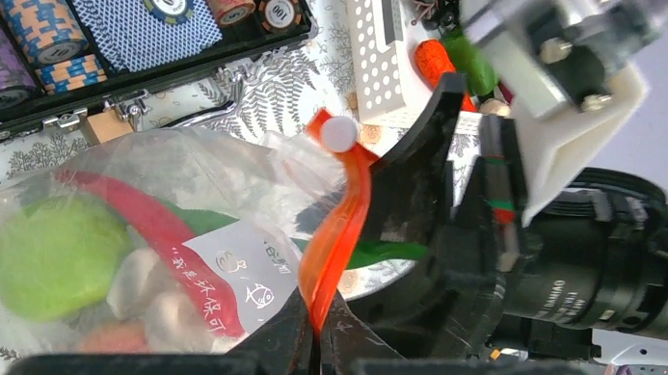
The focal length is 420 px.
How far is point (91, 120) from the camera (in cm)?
28.8
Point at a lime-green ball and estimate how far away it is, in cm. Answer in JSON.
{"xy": [61, 248], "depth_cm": 23.6}
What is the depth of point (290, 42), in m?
0.372
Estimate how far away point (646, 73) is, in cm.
56.4
